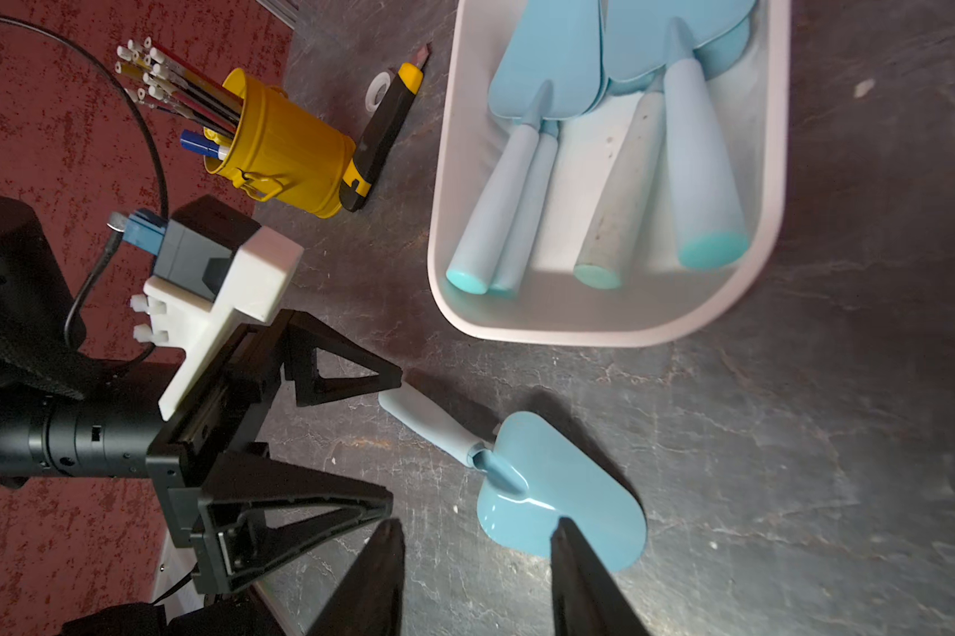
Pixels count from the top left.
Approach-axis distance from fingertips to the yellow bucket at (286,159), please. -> 32.1 cm.
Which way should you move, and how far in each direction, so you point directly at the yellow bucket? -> Left 17.8 cm / up 6.2 cm.
